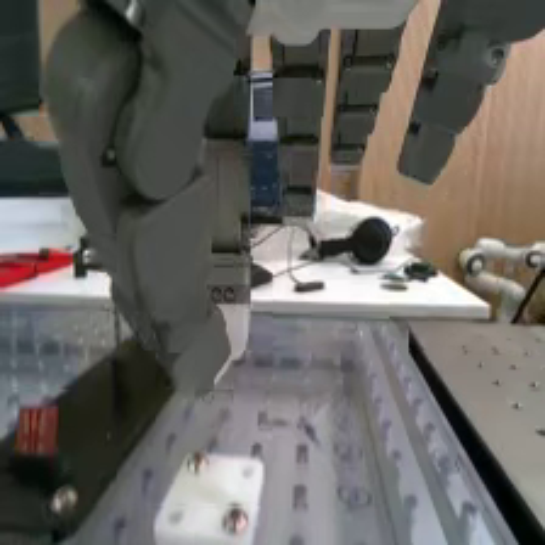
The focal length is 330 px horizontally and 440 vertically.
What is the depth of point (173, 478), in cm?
16.1
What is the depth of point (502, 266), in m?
2.368
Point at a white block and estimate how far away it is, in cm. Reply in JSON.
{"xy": [203, 517], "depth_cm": 13.3}
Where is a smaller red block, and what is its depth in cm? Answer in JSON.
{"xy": [37, 431], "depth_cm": 15.4}
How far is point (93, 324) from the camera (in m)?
0.346
